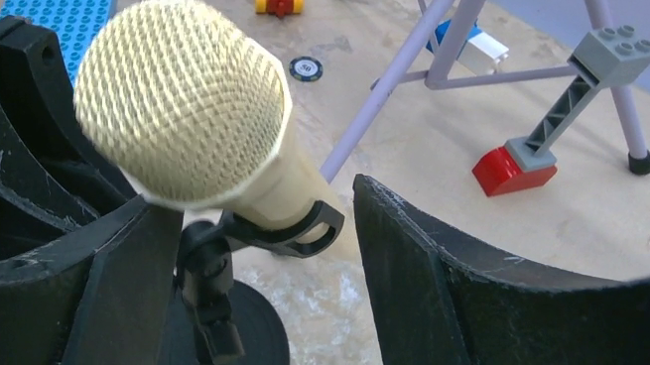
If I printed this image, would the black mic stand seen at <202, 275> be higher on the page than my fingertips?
no
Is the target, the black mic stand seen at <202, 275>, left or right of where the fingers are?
left
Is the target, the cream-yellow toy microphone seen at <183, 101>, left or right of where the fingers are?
left
